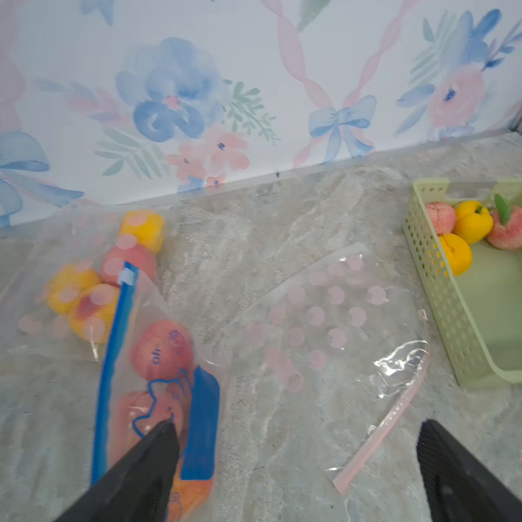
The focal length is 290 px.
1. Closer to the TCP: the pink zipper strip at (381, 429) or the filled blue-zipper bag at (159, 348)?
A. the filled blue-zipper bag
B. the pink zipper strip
A
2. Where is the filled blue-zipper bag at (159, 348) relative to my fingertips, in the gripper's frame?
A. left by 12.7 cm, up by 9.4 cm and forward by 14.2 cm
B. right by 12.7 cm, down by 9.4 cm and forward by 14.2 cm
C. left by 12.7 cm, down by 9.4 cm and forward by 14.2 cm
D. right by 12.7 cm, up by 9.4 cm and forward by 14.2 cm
C
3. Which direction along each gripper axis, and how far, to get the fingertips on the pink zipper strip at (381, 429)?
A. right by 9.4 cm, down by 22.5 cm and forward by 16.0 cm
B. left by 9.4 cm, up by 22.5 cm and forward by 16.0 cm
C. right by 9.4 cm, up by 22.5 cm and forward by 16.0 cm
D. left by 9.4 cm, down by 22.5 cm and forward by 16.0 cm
A
